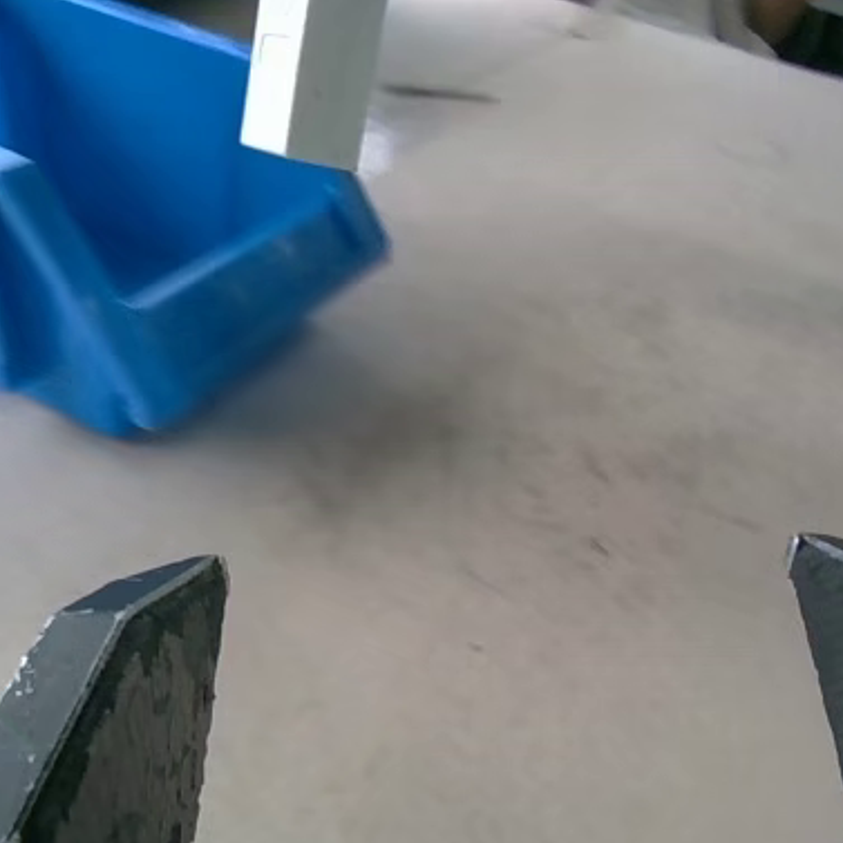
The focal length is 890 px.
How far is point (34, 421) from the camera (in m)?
0.218
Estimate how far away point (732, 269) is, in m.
0.340
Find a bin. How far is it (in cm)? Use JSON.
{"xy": [3, 244], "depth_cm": 18.4}
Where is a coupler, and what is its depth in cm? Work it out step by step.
Pixel: (316, 77)
Edges: (248, 68), (372, 85)
Size in the image = √((372 - 248)² + (85 - 68)²) = 125 px
Physical size ≈ 2.8 cm
Distance = focal length · physical size / size in the image = 890 · 2.8 / 125 = 19.9 cm
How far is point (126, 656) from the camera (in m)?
0.073
